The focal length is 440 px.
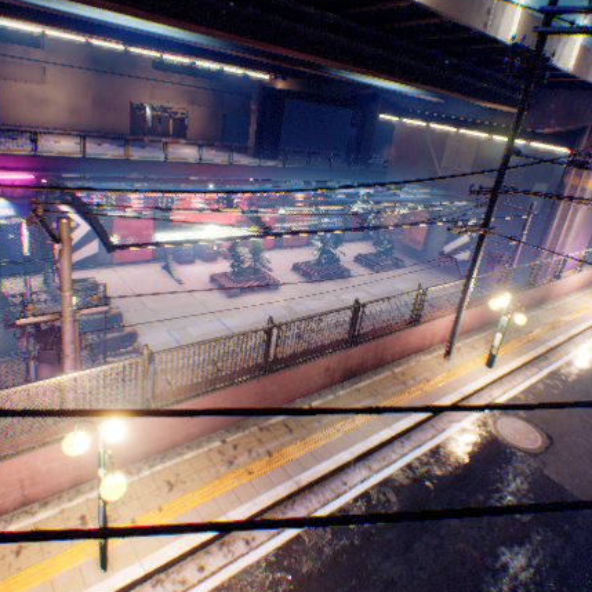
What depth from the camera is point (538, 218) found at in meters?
41.4

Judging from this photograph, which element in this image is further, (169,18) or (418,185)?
(418,185)

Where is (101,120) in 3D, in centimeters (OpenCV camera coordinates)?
(-1949, -1790, 4507)

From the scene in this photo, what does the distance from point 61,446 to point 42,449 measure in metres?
0.26

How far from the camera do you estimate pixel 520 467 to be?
973 centimetres

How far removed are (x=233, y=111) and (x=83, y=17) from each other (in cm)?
4072

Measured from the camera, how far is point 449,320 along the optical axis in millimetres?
13670

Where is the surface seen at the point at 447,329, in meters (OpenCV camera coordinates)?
(4.88, 1.01, 13.84)

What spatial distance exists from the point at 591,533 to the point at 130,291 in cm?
2531

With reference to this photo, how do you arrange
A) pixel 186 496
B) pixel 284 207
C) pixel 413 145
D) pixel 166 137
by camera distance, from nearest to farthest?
pixel 186 496 < pixel 284 207 < pixel 413 145 < pixel 166 137

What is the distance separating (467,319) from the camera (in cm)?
1444

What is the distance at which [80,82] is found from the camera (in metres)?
42.6

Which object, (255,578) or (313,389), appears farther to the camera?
(313,389)

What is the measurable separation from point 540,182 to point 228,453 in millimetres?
40349

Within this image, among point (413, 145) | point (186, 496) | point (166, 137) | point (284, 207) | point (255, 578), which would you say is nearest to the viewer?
point (255, 578)

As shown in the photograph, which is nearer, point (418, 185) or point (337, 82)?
point (337, 82)

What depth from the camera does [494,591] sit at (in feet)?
23.5

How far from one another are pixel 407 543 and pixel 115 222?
89.0 ft

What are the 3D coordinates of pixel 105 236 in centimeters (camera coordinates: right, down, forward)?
(-687, -224, 1656)

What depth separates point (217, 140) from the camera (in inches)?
2093

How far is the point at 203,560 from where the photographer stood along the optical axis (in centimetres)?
712

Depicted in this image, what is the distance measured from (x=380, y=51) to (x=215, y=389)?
492 inches

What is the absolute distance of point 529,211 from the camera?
18954 millimetres
